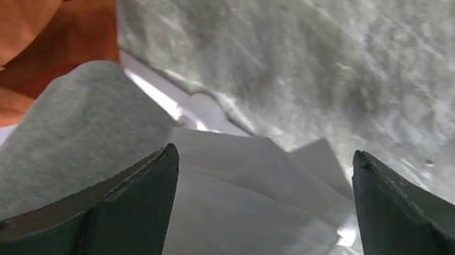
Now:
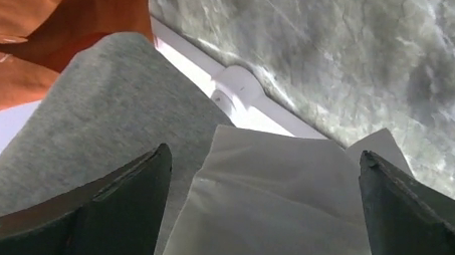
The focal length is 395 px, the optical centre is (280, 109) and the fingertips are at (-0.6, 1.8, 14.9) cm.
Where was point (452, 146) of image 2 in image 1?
[388, 156]
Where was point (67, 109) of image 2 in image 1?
[45, 129]
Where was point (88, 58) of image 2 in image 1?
[65, 83]
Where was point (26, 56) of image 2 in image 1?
[1, 83]
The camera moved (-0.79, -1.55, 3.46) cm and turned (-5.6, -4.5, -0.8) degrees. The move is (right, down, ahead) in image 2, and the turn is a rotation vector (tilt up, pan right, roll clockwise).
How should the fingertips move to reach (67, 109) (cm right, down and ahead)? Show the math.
In image 1: (45, 129)
Lens distortion: small
With the camera's turn undone = (45, 129) rotated by (5.6, 4.5, 0.8) degrees = (85, 87)
Parallax in y = 87 − 109 = -22 px
Pixels from centre = 87 − 109 = -22 px
Depth = (focal length × move down − pixels from centre × move ahead) ÷ parallax = (395 × (-1.55) − (-22) × 3.46) ÷ (-22) = (-612.25 − (-76.12)) ÷ (-22) = -536.13 ÷ (-22) = 24.4 cm
Right of the camera = (x − centre x) × depth ÷ focal length = (67 − 280) × 24.4 ÷ 395 = -13.2 cm
Down from the camera = (y − centre y) × depth ÷ focal length = (109 − 109) × 24.4 ÷ 395 = 0.0 cm
Offset = (right, down, depth) − fingertips = (-13.2, 0.0, 24.4) − (-0.6, 1.8, 14.9) = (-12.6, -1.8, 9.5) cm
Between the fingers? no
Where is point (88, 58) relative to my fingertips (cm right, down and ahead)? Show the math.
In image 1: (65, 83)
Lens distortion: small
With the camera's turn undone = (65, 83) rotated by (5.6, 4.5, 0.8) degrees = (102, 43)
Parallax in y = 43 − 58 = -15 px
Pixels from centre = 43 − 109 = -66 px
Depth = (focal length × move down − pixels from centre × move ahead) ÷ parallax = (395 × (-1.55) − (-66) × 3.46) ÷ (-15) = (-612.25 − (-228.36)) ÷ (-15) = -383.89 ÷ (-15) = 25.6 cm
Right of the camera ≈ -12.6 cm
Down from the camera ≈ -3.4 cm
Offset = (right, down, depth) − fingertips = (-12.6, -3.4, 25.6) − (-0.6, 1.8, 14.9) = (-12.0, -5.2, 10.7) cm
Between the fingers? no
